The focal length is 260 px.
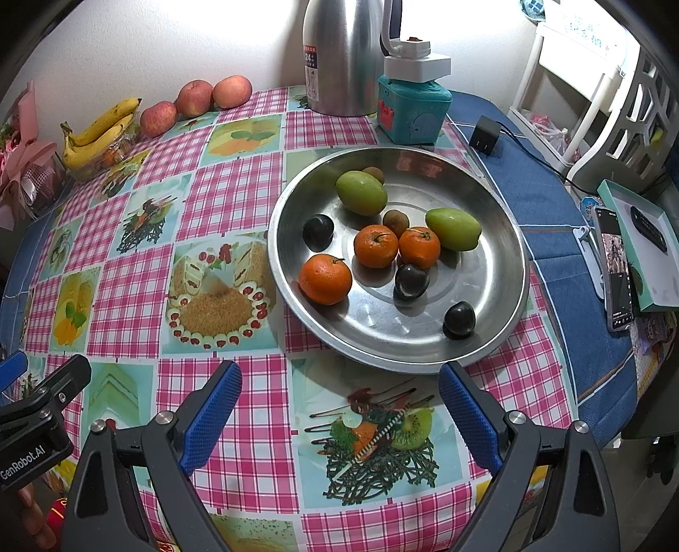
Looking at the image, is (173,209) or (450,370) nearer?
(450,370)

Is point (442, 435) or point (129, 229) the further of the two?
point (129, 229)

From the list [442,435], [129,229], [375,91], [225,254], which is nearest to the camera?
[442,435]

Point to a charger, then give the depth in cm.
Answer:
[486, 134], 28.0 cm

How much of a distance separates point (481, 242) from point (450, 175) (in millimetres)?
81

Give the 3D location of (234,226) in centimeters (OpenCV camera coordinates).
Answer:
(-10.7, -6.7, 24.6)

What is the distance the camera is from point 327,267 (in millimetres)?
187

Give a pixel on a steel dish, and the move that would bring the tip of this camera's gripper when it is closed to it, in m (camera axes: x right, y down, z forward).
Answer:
(480, 340), offset (0.107, 0.000, 0.046)

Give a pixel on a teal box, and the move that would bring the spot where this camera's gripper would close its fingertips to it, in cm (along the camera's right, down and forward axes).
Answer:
(412,108), offset (8.7, -25.3, 11.5)

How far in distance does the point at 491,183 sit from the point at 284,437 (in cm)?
36.3

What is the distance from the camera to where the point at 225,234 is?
0.242 meters

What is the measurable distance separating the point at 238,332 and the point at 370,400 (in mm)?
118

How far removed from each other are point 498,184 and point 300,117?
0.996 ft

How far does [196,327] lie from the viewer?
0.668 feet

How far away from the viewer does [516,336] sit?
195mm

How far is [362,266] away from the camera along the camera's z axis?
22.6cm

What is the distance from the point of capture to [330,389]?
18.1 centimetres

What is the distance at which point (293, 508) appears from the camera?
132 mm

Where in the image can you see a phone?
(615, 272)

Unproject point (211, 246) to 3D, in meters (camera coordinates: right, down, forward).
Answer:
(-0.126, -0.046, 0.237)

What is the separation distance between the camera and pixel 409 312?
20.9 centimetres
